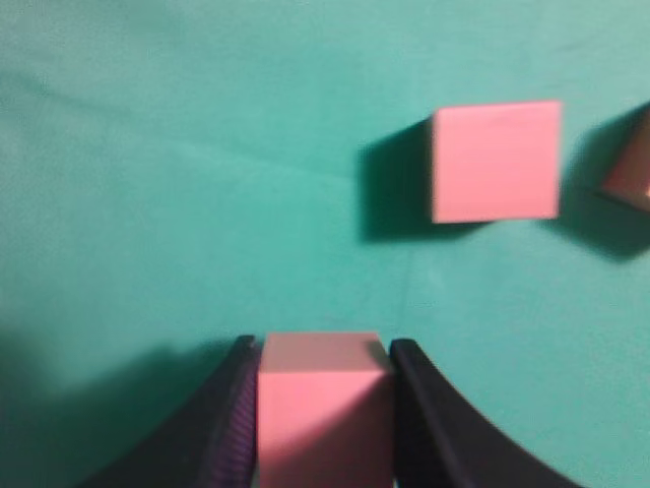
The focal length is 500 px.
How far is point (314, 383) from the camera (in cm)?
10.6
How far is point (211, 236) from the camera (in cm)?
17.4
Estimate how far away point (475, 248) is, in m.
0.16
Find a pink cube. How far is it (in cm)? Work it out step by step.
Pixel: (326, 381)
Edge pixels: (258, 410), (392, 410)
Size in the image = 392 - 258 = 134 px
Physical size ≈ 2.8 cm
Distance = focal length * physical size / size in the image = 500 * 2.8 / 134 = 10.4 cm
